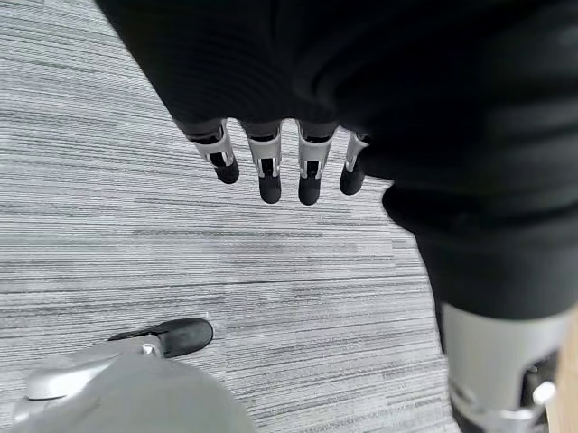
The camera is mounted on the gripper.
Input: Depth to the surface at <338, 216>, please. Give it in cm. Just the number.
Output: 66.6
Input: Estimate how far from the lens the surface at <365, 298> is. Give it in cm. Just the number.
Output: 66.3
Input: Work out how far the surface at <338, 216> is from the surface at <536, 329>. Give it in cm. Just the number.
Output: 60.2
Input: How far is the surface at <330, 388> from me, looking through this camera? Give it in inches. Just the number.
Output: 23.7
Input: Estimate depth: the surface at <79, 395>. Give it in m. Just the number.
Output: 0.201
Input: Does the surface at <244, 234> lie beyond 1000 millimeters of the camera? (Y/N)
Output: N
